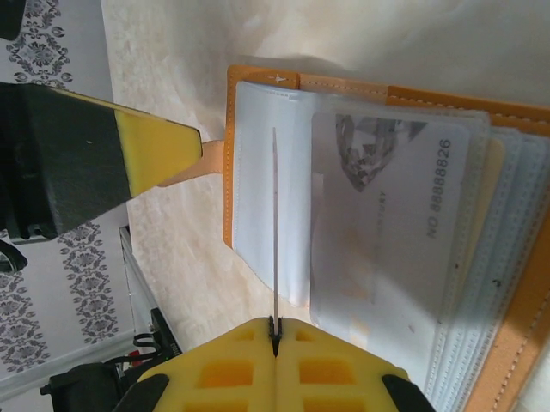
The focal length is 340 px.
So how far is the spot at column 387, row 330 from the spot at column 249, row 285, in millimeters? 124 mm
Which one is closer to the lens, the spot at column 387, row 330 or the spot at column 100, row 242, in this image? the spot at column 387, row 330
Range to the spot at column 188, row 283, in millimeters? 337 mm
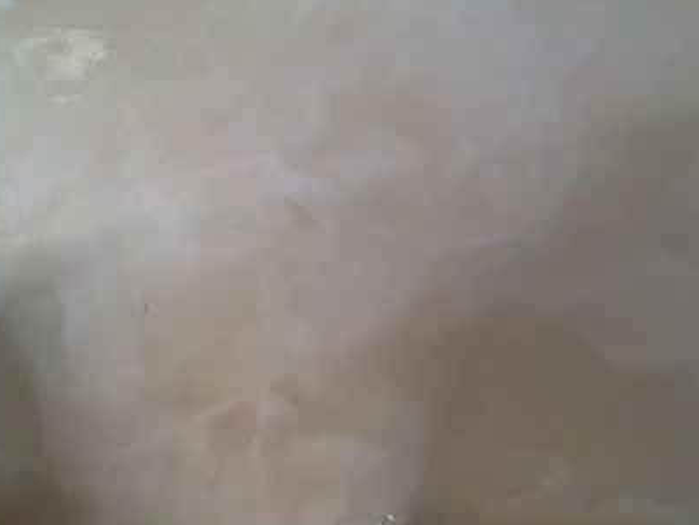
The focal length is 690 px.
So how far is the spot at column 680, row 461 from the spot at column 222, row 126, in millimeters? 77 mm
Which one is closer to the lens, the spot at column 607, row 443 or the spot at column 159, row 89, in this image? the spot at column 607, row 443
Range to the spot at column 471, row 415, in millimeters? 89 mm
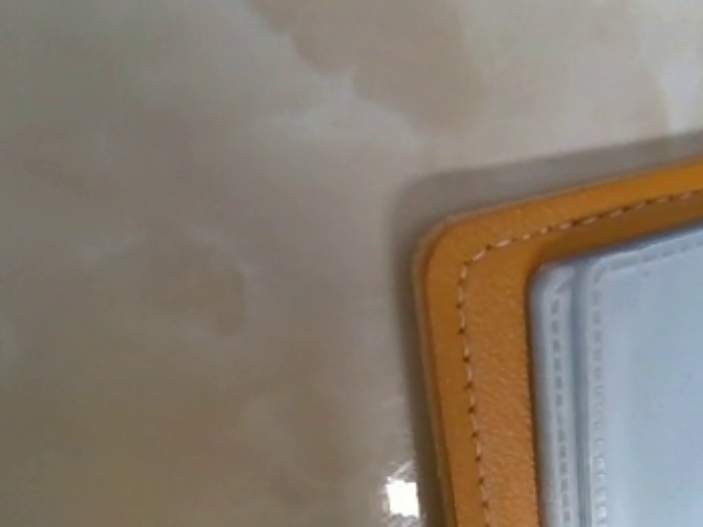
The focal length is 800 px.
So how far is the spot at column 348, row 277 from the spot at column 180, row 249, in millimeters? 17 mm
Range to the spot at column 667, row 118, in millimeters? 85 mm
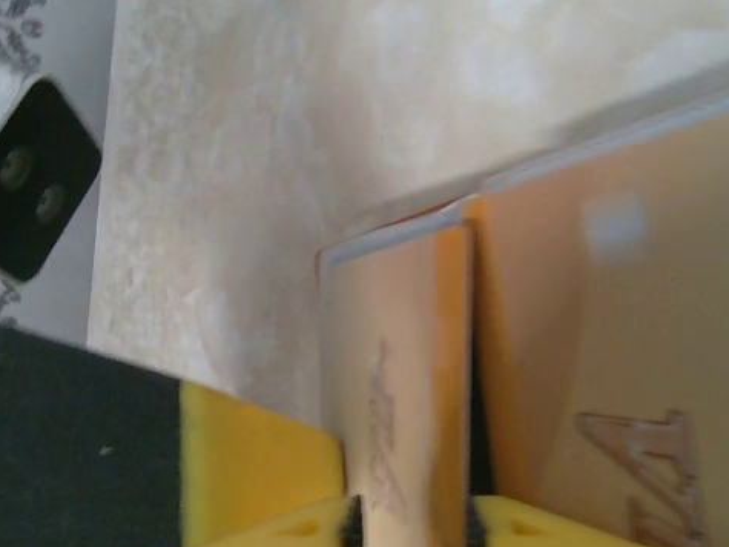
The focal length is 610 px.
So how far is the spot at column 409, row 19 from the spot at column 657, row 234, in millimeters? 102 mm
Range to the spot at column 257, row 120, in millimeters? 221 mm
